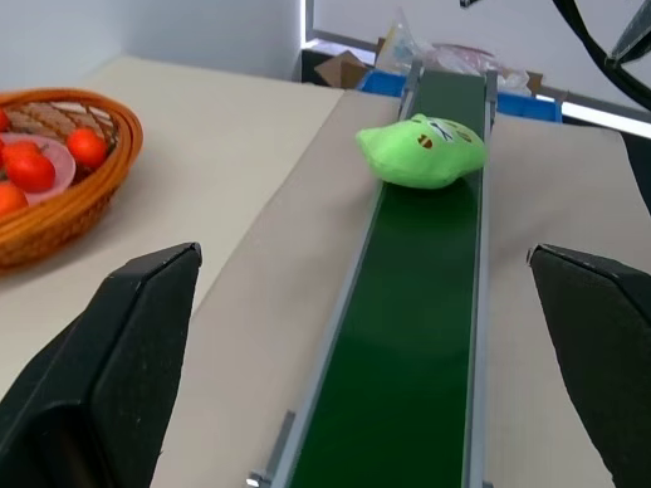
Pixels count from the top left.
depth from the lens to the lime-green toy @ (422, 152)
37.2 centimeters
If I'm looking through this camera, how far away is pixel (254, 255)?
43.1 centimeters
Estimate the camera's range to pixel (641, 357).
7.0 centimeters
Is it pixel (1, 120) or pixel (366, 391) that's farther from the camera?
pixel (1, 120)
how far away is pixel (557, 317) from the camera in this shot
9.5 centimeters
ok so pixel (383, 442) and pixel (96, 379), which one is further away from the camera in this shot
pixel (383, 442)
